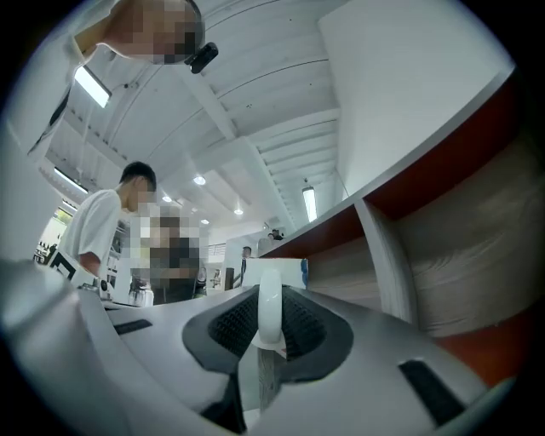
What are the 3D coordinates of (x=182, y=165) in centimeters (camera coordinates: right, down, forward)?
(-148.6, -85.4, 175.8)

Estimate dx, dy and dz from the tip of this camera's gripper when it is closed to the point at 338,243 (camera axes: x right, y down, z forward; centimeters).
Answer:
(14.4, 0.2, 14.6)

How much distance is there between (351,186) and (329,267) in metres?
1.654

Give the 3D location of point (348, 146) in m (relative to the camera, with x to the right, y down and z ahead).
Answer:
(0.882, -0.847, 1.275)

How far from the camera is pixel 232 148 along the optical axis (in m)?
1.495

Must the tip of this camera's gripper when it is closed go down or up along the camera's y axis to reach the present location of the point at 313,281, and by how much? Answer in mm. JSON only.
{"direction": "down", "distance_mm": 115}

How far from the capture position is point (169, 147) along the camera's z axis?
5.034ft

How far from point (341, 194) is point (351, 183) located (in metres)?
0.605

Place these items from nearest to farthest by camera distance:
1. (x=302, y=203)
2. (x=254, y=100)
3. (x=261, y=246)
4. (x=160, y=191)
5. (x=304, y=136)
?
(x=261, y=246) < (x=254, y=100) < (x=304, y=136) < (x=160, y=191) < (x=302, y=203)

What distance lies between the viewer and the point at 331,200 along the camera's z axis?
292.5 cm

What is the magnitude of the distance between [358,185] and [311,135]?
945 millimetres

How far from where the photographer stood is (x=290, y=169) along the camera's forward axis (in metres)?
2.134

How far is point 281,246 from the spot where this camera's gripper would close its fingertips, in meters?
0.162

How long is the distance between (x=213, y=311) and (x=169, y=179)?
2641 mm

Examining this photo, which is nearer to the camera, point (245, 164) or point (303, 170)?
point (245, 164)

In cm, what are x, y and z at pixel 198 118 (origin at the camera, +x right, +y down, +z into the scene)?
(-95.9, -127.1, 126.7)

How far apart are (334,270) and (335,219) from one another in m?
0.157

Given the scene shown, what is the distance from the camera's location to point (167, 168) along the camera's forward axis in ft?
6.095

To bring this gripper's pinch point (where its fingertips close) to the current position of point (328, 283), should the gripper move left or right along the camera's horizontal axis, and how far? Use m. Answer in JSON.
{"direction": "right", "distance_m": 0.133}

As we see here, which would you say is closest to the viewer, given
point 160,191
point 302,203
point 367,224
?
point 367,224

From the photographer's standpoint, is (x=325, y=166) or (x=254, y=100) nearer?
(x=254, y=100)

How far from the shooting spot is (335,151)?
1798 millimetres

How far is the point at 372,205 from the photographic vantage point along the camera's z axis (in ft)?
0.423

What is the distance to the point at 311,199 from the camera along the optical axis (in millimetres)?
2252

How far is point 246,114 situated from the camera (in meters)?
1.316

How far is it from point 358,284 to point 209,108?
173.3cm

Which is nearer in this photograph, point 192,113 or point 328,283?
point 328,283
